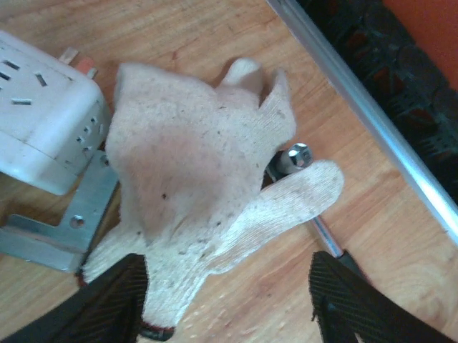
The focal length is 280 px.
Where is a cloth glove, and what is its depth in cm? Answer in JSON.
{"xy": [207, 179], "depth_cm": 15.5}
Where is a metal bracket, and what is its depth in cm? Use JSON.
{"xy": [64, 229], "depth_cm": 15.6}
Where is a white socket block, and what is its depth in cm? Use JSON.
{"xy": [36, 115], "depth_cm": 12.3}
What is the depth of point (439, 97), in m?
0.239
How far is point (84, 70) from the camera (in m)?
0.151
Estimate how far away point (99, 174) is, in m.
0.168
